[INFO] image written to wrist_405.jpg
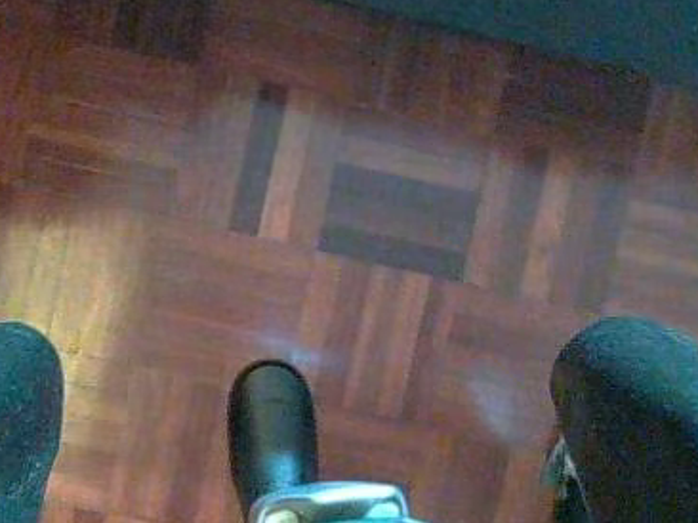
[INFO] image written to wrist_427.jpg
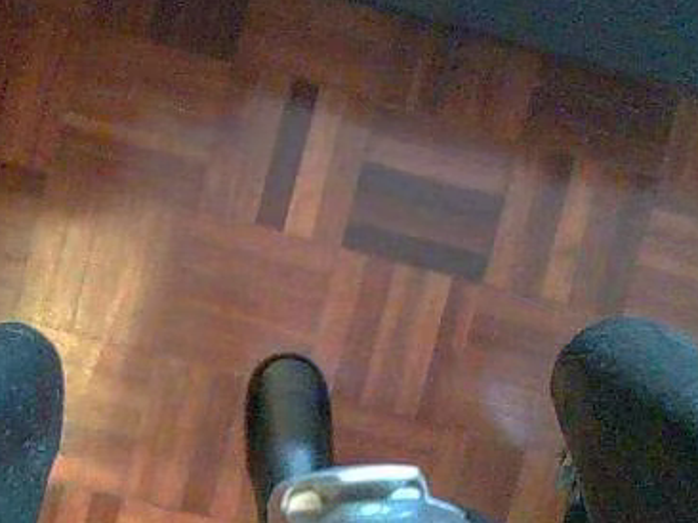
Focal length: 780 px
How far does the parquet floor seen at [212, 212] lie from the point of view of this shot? 641 mm
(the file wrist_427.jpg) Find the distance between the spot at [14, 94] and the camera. 615 mm
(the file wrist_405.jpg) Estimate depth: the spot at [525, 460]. 675 mm
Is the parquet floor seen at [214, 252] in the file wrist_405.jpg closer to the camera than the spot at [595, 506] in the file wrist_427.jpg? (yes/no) no
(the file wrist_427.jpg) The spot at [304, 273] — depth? 653 mm
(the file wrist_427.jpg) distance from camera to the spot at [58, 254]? 617 mm
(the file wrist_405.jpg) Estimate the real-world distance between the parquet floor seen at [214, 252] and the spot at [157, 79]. 147 mm
